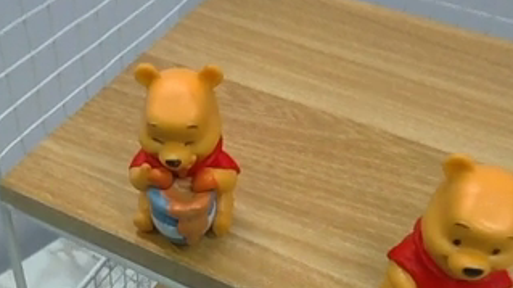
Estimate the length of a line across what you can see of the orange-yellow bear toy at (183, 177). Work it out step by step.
Physical size ≈ 5.0 cm
Opposite edges: (180, 243), (188, 70)
Size in the image = √((188 − 180)² + (243 − 70)²) = 173 px
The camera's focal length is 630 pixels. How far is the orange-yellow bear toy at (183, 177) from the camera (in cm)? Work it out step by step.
Depth = focal length × physical size ÷ size in the image = 630 × 5.0 ÷ 173 = 18.2 cm
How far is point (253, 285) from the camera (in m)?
0.18
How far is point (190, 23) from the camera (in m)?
0.29
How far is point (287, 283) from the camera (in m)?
0.18
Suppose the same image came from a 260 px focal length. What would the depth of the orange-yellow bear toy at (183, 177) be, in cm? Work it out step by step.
Depth = focal length × physical size ÷ size in the image = 260 × 5.0 ÷ 173 = 7.5 cm
